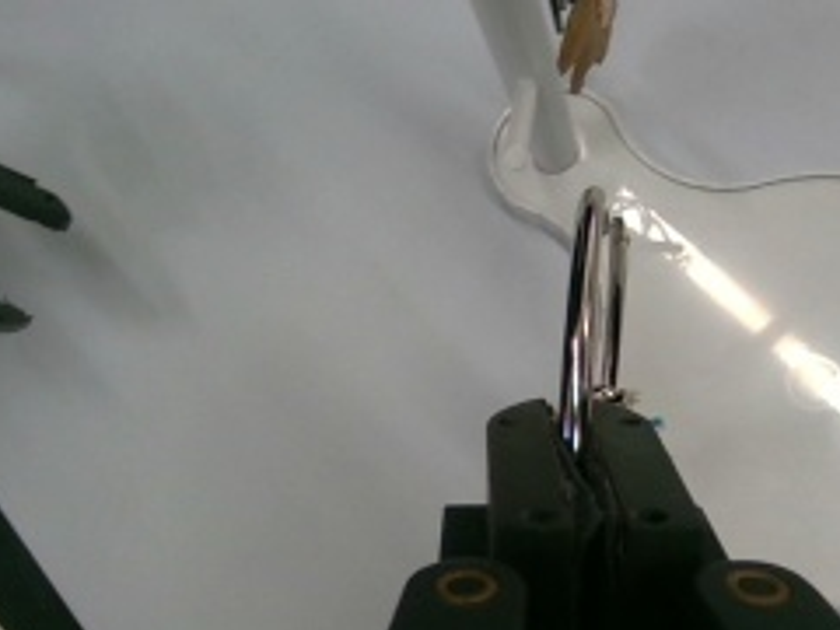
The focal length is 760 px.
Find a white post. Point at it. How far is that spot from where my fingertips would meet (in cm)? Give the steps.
Where the fingertips would meet: at (558, 477), depth ≈ 11.2 cm
White post: at (509, 36), depth ≈ 23.3 cm
Forward = object depth - fingertip depth = 23.3 - 11.2 = 12.1 cm
Right of the fingertips ≈ -0.5 cm
Down from the fingertips ≈ -12.7 cm
Straight-line distance = √(forward² + right² + down²) = √(12.1² + (-0.5)² + (-12.7)²) = 17.5 cm
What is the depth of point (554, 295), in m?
0.331
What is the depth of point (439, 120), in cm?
35.3
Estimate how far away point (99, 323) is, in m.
0.385
